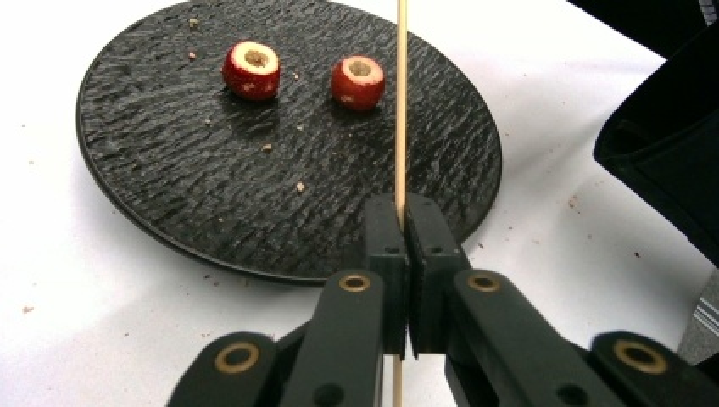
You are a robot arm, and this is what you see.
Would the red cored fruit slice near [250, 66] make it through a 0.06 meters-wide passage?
yes
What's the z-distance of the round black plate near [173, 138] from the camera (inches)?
The camera is separated from the round black plate near [173, 138] by 6.5 inches.
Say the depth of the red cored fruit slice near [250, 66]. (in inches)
In this image, the depth of the red cored fruit slice near [250, 66] is roughly 7.3 inches.
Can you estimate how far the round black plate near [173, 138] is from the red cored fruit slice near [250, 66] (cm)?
The estimated distance from the round black plate near [173, 138] to the red cored fruit slice near [250, 66] is 5.2 centimeters.
